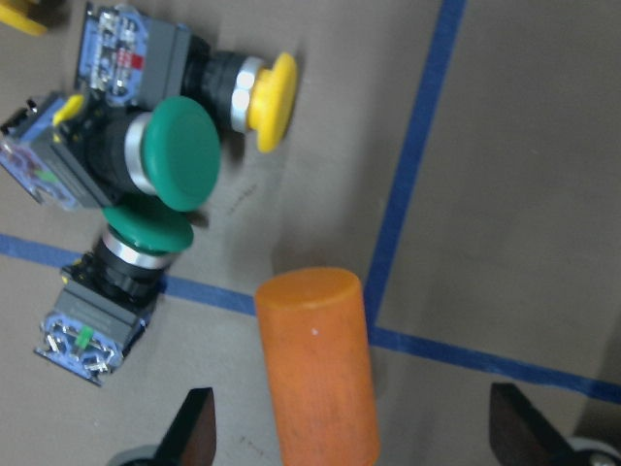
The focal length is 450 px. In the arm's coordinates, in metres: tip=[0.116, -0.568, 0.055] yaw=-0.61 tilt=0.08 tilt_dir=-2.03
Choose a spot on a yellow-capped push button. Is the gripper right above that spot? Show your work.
Yellow-capped push button: at (275, 87)
Spot straight below the gripper: (343, 366)
Error right in the picture ≈ -0.024 m
Error up in the picture ≈ 0.110 m
Picture right, in the arm's axes = (cos(yaw), sin(yaw)) = (cos(-0.61), sin(-0.61)) = (0.820, -0.573)
Picture up, in the arm's axes = (-sin(yaw), cos(yaw)) = (0.573, 0.820)
Move = error right × picture right + error up × picture up = -0.024 × (0.820, -0.573) + 0.110 × (0.573, 0.820) = (0.043, 0.104) m
Target = tip + move = (0.116, -0.568) + (0.043, 0.104) = (0.159, -0.464) m
Distance to move = √(0.043² + 0.104²) = 0.113 m
Lined up (within 0.02 m)? 0.113 ≥ 0.02, so no
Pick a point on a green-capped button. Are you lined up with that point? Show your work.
Green-capped button: at (179, 143)
Spot straight below the gripper: (343, 366)
Error right in the picture ≈ -0.056 m
Error up in the picture ≈ 0.090 m
Picture right, in the arm's axes = (cos(yaw), sin(yaw)) = (cos(-0.61), sin(-0.61)) = (0.820, -0.573)
Picture up, in the arm's axes = (-sin(yaw), cos(yaw)) = (0.573, 0.820)
Move = error right × picture right + error up × picture up = -0.056 × (0.820, -0.573) + 0.090 × (0.573, 0.820) = (0.006, 0.106) m
Target = tip + move = (0.116, -0.568) + (0.006, 0.106) = (0.122, -0.462) m
Distance to move = √(0.006² + 0.106²) = 0.106 m
Lined up (within 0.02 m)? 0.106 ≥ 0.02, so no
